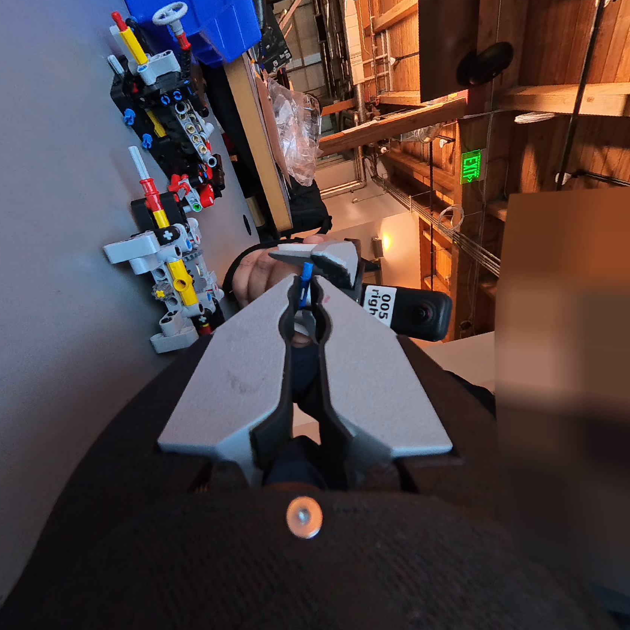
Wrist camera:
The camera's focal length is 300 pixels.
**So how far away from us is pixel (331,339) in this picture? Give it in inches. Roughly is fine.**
4 inches

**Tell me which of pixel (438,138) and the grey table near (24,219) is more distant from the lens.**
Pixel (438,138)

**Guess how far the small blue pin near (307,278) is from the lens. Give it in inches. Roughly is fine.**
5 inches

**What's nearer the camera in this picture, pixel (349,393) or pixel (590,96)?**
Pixel (349,393)

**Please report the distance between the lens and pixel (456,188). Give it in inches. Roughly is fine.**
162 inches

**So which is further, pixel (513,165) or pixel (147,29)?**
Pixel (513,165)

